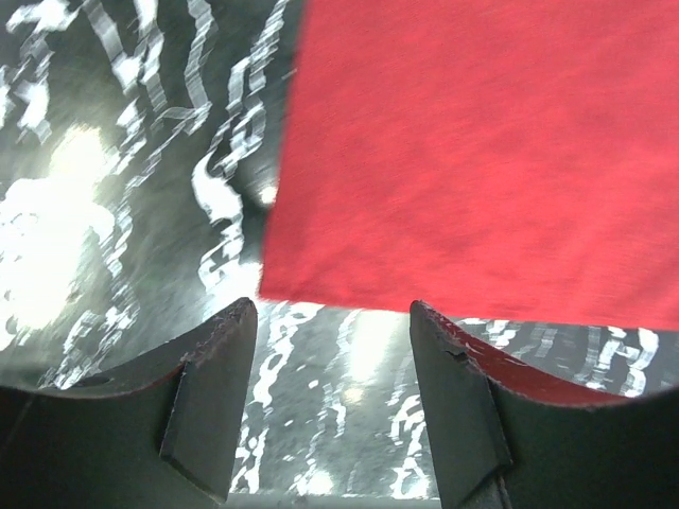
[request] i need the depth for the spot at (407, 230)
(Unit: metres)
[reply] 0.257 m
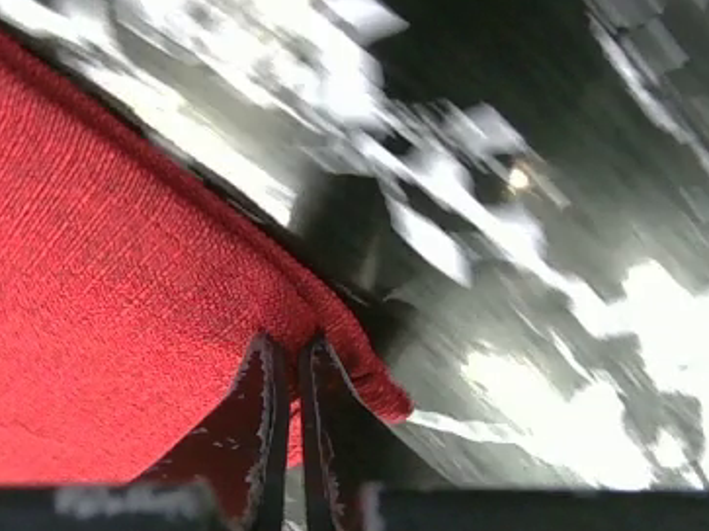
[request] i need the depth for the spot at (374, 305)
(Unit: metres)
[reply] 0.139 m
